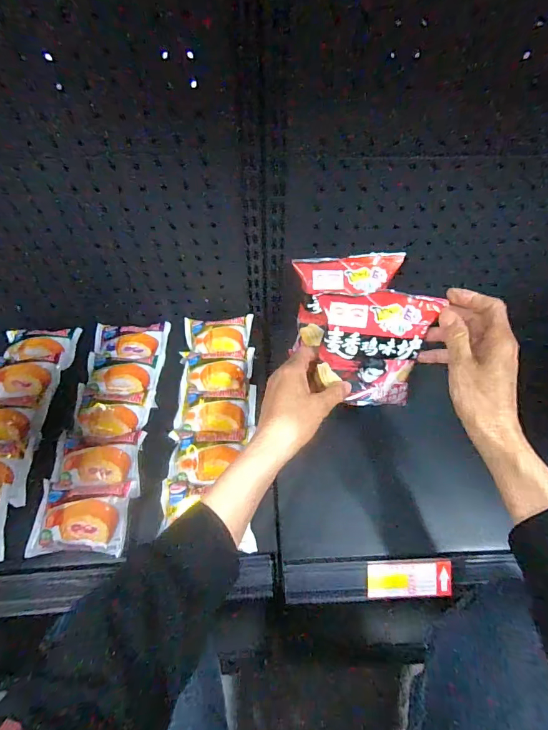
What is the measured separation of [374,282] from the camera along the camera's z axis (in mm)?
501

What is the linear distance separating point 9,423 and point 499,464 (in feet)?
1.752

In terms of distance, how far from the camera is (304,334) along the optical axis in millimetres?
539

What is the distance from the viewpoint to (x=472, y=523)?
0.442 meters

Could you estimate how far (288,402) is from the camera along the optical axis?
1.268ft

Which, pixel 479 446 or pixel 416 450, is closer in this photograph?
pixel 479 446

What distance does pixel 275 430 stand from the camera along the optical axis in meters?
0.371

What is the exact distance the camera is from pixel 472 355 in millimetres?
367

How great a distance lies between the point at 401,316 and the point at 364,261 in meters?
0.129

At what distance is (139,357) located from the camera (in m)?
0.556

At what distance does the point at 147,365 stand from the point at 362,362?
29.2 cm

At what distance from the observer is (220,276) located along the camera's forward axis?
56.4 cm

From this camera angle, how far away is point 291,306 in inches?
21.68

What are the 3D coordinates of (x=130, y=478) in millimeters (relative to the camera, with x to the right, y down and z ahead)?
(-166, 132, 454)

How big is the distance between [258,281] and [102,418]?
0.277 m

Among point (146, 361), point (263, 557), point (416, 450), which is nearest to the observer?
point (263, 557)

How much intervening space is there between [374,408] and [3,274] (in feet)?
1.799

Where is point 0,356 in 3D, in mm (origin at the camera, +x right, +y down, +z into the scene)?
(-383, -12, 551)

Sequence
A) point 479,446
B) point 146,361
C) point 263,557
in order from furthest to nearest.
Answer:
point 146,361 > point 263,557 > point 479,446

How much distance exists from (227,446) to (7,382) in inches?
12.35

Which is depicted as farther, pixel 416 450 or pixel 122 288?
pixel 122 288

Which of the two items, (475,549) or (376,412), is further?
(376,412)

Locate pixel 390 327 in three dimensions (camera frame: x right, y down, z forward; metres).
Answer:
(0.119, -0.038, 0.401)
